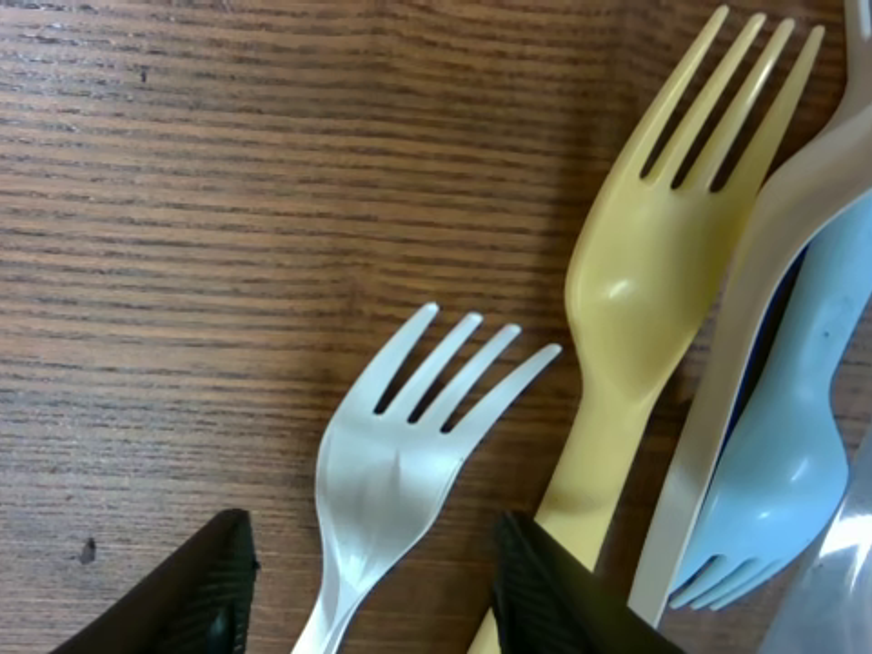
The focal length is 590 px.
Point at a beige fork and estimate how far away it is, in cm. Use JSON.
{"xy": [814, 198], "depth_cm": 8.8}
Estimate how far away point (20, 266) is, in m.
0.10
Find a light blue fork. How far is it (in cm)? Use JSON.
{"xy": [789, 484], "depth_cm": 10.9}
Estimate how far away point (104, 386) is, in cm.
10.7
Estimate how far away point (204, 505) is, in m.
0.12
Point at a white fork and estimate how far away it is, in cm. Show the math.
Position in the image: (406, 455)
Endpoints: (327, 426), (439, 509)
Span in the image = sqrt((439 - 327)**2 + (509 - 426)**2) = 139 px
Actual span ~ 2.7 cm
Depth = focal length * actual span / span in the image = 590 * 2.7 / 139 = 11.5 cm
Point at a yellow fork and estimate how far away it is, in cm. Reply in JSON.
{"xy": [651, 291], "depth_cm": 9.7}
